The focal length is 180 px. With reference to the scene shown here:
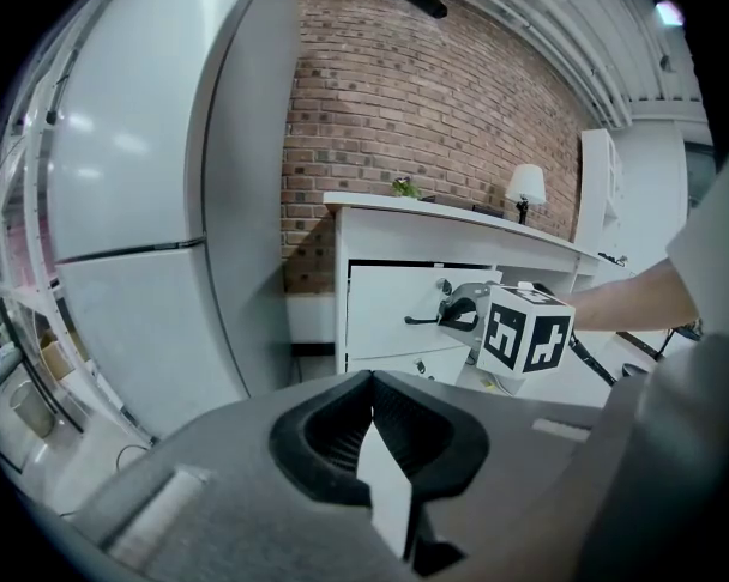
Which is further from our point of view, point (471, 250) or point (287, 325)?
point (287, 325)

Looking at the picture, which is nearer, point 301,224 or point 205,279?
point 205,279

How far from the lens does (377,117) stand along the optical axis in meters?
0.598

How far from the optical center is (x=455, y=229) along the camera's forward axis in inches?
10.88

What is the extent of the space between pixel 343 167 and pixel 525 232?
0.705 metres

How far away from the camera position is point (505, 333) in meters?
0.138

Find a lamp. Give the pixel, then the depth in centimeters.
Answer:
(525, 186), 61.2 centimeters

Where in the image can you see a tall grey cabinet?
(142, 218)

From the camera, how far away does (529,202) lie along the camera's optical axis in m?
0.688

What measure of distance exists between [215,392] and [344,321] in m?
0.290

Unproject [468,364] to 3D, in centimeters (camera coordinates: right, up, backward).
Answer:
(59.7, -43.3, -92.4)

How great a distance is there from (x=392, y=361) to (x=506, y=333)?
26.2 centimetres

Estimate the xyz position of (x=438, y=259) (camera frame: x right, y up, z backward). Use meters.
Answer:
(0.128, 0.055, -0.298)

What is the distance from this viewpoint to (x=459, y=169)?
0.741 meters

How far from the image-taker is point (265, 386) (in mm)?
449

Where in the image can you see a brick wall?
(417,110)

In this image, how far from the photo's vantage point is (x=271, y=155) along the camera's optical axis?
446 mm

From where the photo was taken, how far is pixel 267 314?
0.543m

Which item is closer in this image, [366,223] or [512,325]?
[512,325]

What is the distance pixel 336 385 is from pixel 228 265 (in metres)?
0.322
